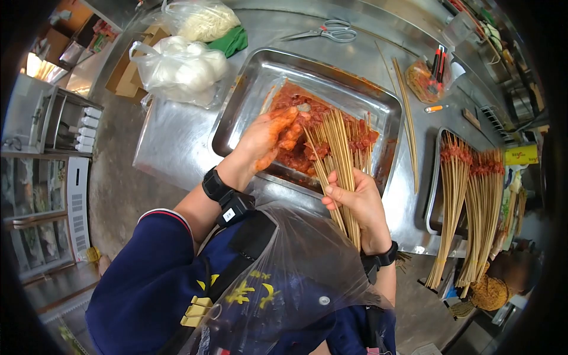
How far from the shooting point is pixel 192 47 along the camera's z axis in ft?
1.063

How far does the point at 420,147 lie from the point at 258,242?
46.4 centimetres

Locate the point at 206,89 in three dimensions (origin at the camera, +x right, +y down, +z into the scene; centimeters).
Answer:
(-14.8, -17.9, 33.0)

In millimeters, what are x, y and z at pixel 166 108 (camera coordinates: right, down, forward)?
(-310, -186, 416)

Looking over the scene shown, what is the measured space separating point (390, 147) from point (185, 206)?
431mm

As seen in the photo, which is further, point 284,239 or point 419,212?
point 419,212

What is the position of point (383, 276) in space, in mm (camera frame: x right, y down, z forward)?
(190, 181, 250)

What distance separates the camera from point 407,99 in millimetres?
374

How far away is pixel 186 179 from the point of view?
40.9cm

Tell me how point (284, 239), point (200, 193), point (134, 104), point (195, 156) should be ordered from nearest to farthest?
point (284, 239), point (200, 193), point (195, 156), point (134, 104)

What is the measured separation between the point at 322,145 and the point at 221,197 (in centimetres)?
18.5

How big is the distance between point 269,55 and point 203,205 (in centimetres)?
36.9

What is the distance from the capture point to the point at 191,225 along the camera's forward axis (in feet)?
0.877

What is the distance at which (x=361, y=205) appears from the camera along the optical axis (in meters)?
0.243

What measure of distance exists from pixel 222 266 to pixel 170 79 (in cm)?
34.3

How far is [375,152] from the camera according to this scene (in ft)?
1.222

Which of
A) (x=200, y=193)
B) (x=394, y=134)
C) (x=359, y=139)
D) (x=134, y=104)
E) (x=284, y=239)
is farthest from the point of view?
(x=134, y=104)

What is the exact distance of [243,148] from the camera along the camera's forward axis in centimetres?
25.4

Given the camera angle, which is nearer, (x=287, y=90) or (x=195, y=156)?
(x=287, y=90)

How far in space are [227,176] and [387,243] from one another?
0.277m

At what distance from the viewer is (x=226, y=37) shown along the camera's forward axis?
386 millimetres

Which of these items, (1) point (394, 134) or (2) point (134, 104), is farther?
(2) point (134, 104)

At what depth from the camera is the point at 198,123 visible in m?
0.411
